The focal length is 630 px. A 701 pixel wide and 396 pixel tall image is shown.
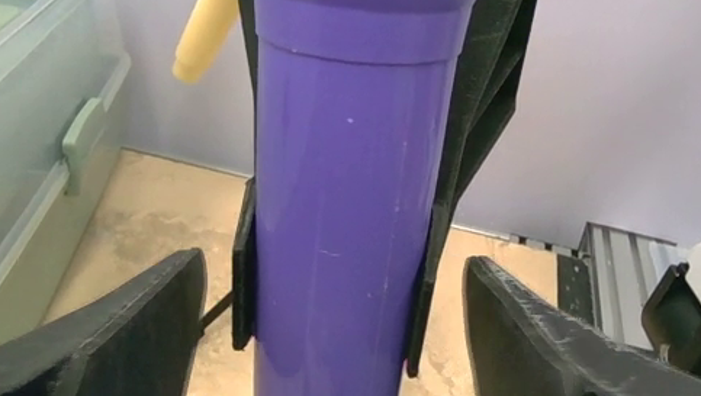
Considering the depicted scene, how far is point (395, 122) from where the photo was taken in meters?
0.101

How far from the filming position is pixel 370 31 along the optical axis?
0.092 meters

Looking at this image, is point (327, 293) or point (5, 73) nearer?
point (327, 293)

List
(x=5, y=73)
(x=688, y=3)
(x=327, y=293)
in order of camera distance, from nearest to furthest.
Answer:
(x=327, y=293) < (x=5, y=73) < (x=688, y=3)

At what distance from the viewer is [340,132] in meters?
0.100

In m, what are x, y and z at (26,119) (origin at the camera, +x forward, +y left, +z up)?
(0.460, 0.238, 0.058)

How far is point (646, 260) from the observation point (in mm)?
670

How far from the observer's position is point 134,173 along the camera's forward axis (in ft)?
2.363

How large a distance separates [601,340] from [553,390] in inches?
0.86

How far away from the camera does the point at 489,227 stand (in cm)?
75.0

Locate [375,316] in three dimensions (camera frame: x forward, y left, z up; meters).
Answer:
(0.118, -0.005, -0.022)

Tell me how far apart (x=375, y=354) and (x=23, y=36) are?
46.7cm

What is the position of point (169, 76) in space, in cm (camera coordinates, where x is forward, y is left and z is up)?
(77.0, 22.4, 15.1)

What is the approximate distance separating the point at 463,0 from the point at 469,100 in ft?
0.215

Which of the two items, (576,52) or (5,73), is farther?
(576,52)

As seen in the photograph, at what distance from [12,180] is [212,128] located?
0.370 metres

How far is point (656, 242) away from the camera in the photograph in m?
0.699

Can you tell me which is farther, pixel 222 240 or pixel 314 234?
pixel 222 240

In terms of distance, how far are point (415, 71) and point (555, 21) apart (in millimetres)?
574

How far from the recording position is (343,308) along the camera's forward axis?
4.55 inches

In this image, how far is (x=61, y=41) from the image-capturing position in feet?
1.736

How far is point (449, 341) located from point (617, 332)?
0.163m

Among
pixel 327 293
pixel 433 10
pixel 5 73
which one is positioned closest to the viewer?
pixel 433 10
